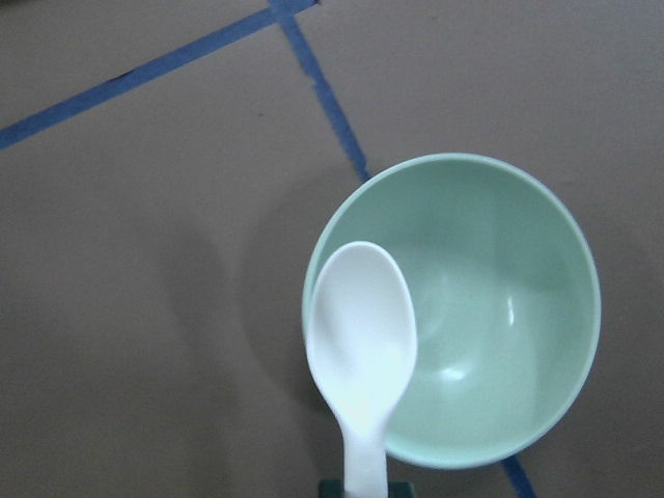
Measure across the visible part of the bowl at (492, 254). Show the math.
Physical span ≈ 13.7 cm
Opposite edges: (368, 181), (549, 429)
Apparent span = √((549 - 368)² + (429 - 181)²) = 307 px
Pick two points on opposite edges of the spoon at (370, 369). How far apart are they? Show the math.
Physical span ≈ 3.4 cm
Opposite edges: (310, 369), (412, 369)
Apparent span = 412 - 310 = 102 px
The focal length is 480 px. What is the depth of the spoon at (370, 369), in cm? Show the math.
Distance = focal length × physical span / apparent span = 480 × 3.4 / 102 = 16.0 cm
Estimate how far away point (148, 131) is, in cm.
26.2
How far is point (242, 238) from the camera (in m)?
0.26
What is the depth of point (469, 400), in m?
0.24
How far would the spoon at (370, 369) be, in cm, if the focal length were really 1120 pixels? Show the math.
Distance = focal length × physical span / apparent span = 1120 × 3.4 / 102 = 37.3 cm
